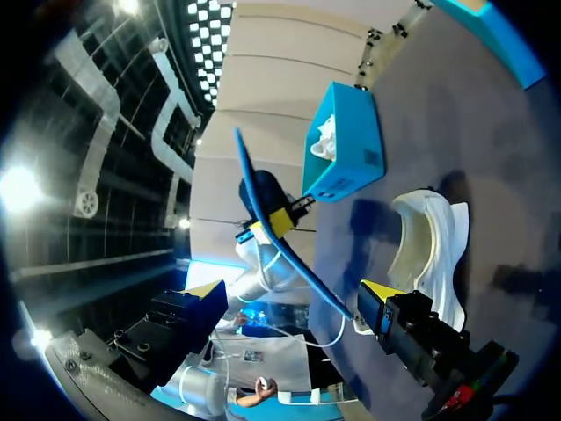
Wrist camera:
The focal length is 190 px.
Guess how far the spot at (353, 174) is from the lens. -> 444mm.
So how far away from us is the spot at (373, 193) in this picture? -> 464mm.
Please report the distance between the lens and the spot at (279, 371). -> 676mm.
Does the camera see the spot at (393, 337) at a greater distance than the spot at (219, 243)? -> No.
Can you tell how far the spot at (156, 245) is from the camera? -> 4809mm.
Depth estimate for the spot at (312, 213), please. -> 1985mm.
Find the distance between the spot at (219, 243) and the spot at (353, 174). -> 1821mm.
